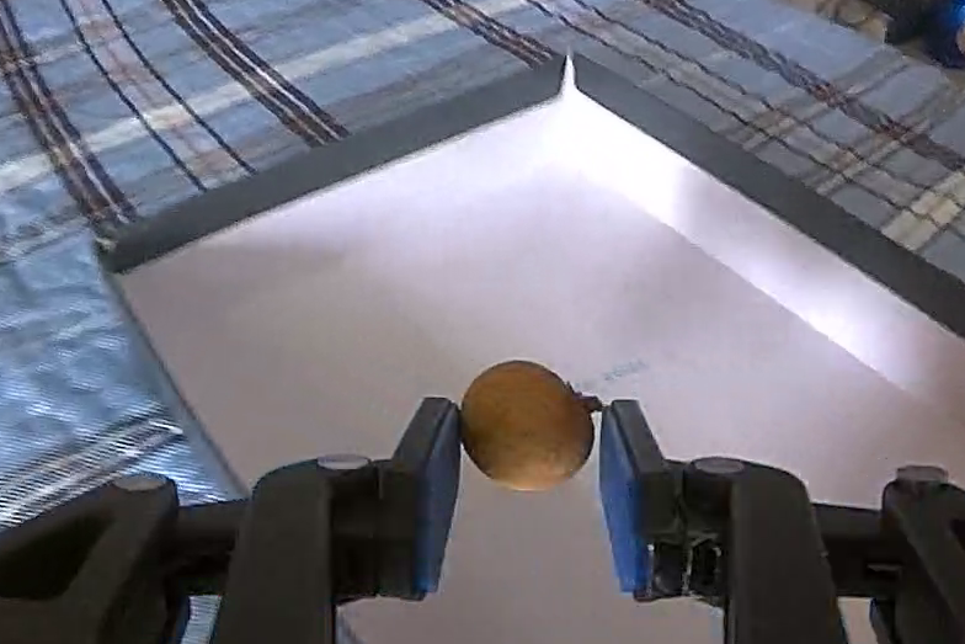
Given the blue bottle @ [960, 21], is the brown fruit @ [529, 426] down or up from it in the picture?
down
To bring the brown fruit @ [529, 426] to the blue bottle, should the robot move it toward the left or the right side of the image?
right
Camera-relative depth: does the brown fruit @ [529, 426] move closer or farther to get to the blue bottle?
farther
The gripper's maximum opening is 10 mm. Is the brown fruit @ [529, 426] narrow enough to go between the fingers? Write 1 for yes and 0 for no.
0
